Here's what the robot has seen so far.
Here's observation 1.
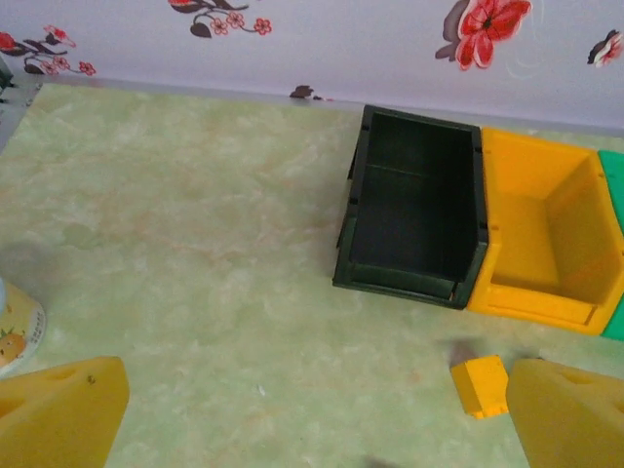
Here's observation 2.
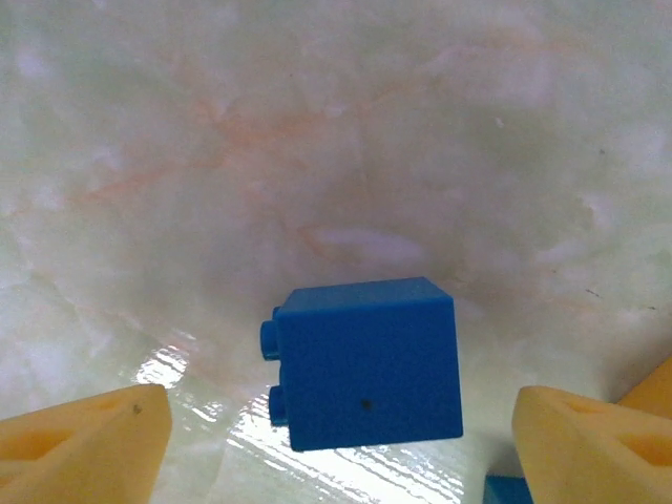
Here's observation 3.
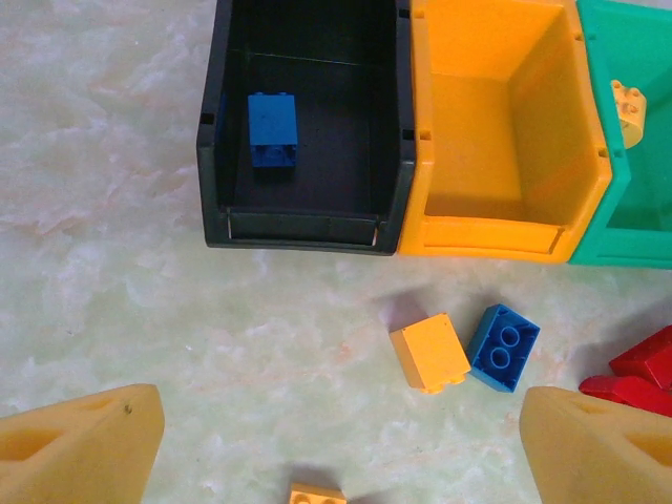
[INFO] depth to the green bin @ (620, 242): 0.275 m
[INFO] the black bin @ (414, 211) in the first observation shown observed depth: 0.420 m
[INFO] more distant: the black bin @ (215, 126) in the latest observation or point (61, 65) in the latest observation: point (61, 65) in the latest observation
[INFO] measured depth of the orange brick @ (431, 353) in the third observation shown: 0.250 m
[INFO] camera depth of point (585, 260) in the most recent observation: 0.280 m
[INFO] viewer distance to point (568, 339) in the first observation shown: 0.361 m
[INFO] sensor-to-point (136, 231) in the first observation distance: 0.380 m
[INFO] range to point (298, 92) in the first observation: 0.519 m
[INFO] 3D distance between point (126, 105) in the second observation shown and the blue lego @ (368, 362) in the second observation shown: 0.097 m
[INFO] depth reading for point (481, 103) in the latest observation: 0.341 m
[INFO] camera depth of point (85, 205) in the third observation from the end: 0.391 m
